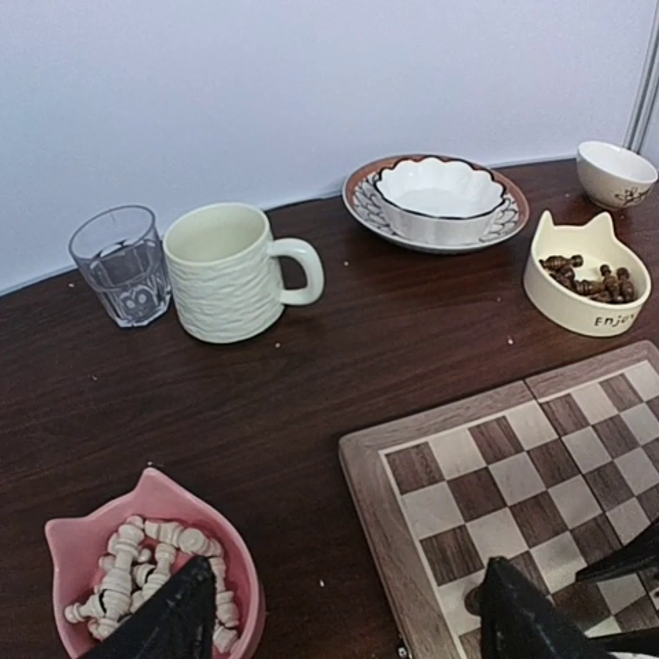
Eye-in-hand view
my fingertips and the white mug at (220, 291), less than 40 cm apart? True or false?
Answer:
True
